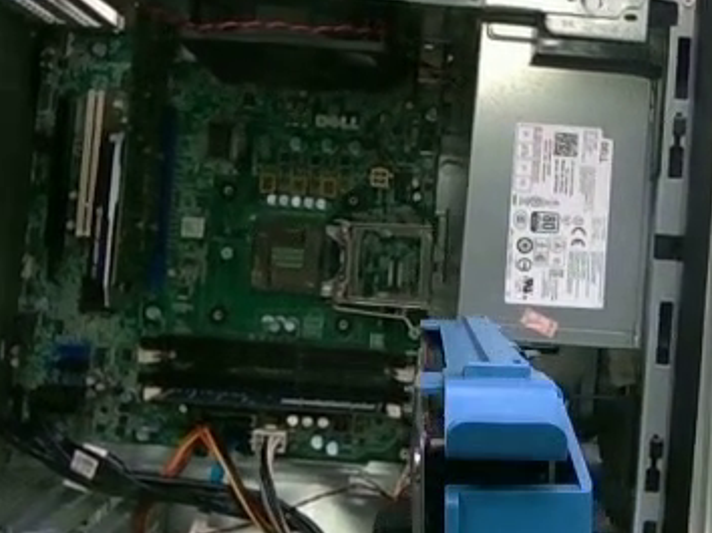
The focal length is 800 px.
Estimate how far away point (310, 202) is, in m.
0.474
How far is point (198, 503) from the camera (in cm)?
42.4
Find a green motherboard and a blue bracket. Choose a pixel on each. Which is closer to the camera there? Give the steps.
Green motherboard: pixel (238, 234), depth ≈ 47.8 cm
Blue bracket: pixel (519, 489), depth ≈ 11.2 cm
Depths: 11.2 < 47.8
Closer to the camera: blue bracket
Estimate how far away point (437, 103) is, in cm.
48.5
